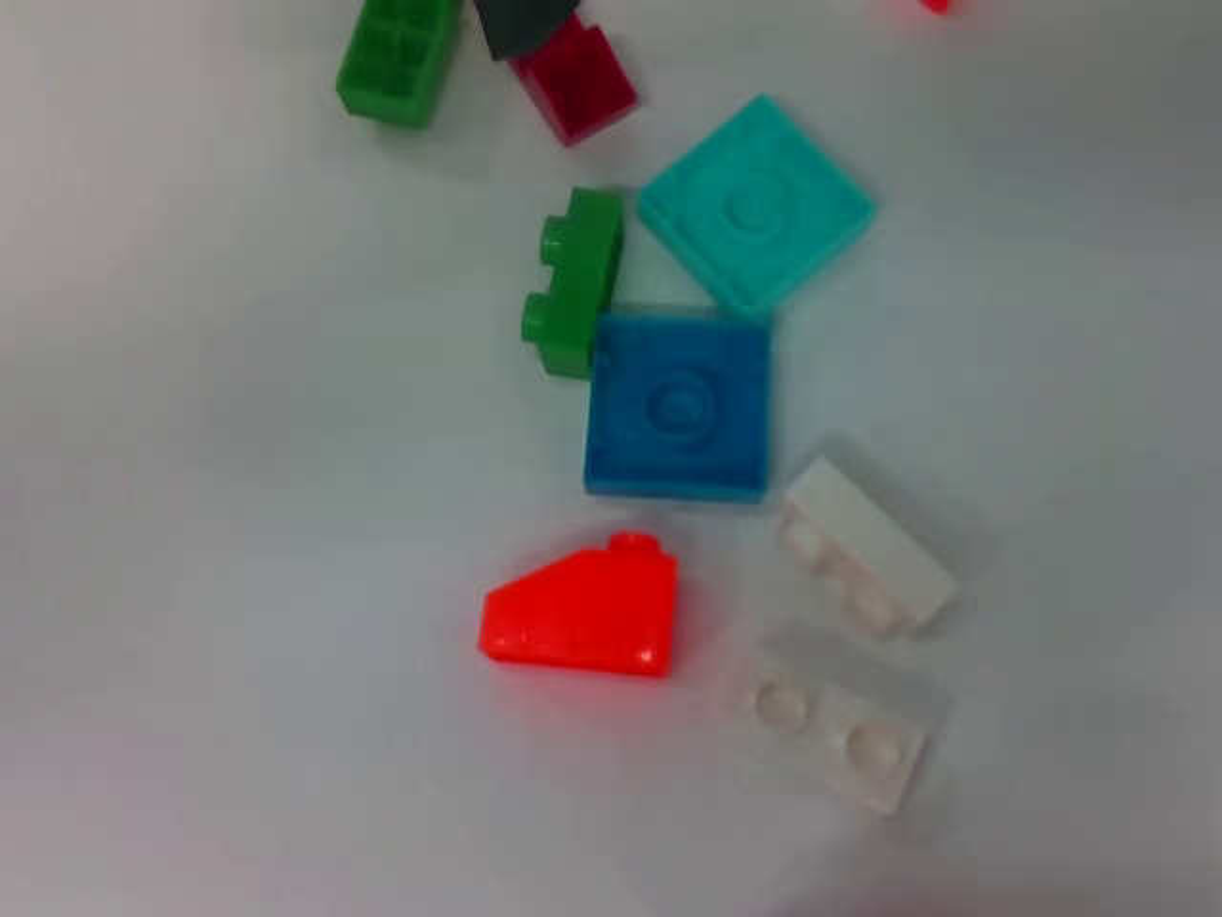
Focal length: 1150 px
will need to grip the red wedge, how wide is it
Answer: 0.8 inches wide.
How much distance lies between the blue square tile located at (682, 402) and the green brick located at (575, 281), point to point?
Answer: About 1.1 inches apart.
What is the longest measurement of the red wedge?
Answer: 1.2 inches, roughly.
